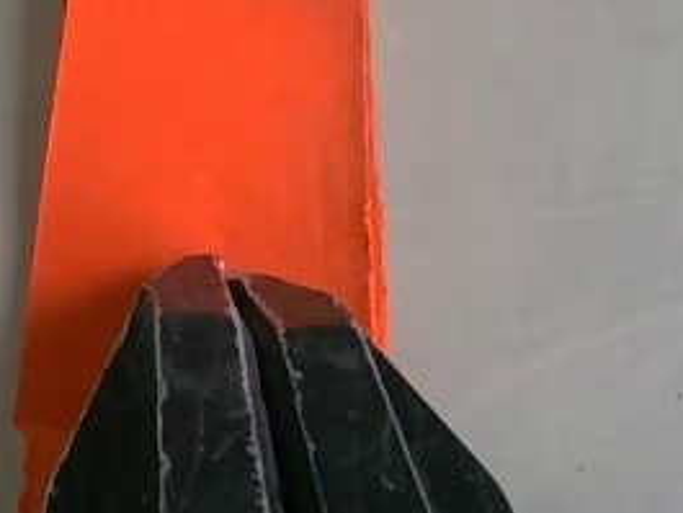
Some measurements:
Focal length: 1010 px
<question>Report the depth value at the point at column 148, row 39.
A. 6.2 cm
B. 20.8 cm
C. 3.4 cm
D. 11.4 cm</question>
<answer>D</answer>
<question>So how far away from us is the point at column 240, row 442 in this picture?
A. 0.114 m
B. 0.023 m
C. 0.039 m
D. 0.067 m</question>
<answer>D</answer>
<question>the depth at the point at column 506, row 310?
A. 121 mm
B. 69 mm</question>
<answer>A</answer>
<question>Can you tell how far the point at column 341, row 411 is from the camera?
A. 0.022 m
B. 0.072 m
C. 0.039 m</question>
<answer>B</answer>
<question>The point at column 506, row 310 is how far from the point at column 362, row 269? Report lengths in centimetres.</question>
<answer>1.8 cm</answer>
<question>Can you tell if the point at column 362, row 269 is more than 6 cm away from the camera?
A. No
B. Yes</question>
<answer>B</answer>
